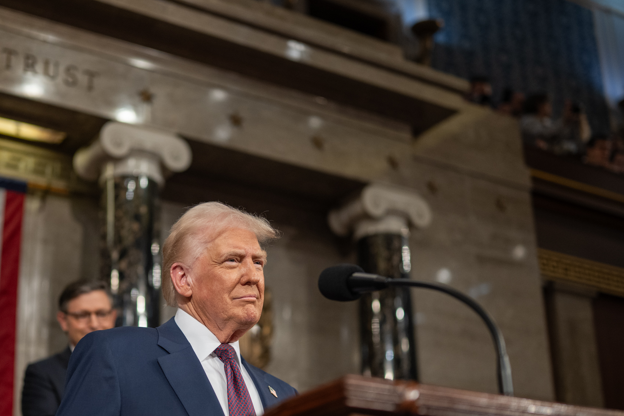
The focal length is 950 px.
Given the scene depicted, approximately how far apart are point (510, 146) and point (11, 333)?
4.65m

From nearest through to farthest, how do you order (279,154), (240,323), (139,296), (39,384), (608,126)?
(240,323)
(39,384)
(139,296)
(279,154)
(608,126)

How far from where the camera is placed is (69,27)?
606 cm

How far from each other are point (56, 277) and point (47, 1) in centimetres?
175

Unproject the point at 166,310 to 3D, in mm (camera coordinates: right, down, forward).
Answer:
(-1002, 709, 6511)

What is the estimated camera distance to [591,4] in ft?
37.4

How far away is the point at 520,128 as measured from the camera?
29.9 ft

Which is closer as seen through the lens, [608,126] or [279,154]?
[279,154]

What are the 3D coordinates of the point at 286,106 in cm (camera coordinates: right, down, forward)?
(-19, -73, 690)

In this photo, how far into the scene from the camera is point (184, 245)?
2219 mm

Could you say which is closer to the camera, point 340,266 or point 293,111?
point 340,266

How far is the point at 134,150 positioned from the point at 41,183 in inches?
29.3

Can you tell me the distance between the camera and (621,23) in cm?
1168

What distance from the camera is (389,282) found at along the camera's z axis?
2.74 meters

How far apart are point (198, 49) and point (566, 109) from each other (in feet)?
15.1

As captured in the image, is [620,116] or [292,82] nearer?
[292,82]

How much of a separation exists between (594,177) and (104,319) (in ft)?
20.6

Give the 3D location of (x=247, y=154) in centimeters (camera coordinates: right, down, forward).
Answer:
(-45, -37, 660)

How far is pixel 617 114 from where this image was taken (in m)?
11.1

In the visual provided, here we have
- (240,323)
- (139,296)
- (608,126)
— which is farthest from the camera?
(608,126)

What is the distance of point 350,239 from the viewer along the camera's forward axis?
746cm

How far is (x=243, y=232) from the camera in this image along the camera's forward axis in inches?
86.9

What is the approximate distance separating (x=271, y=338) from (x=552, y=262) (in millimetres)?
3120
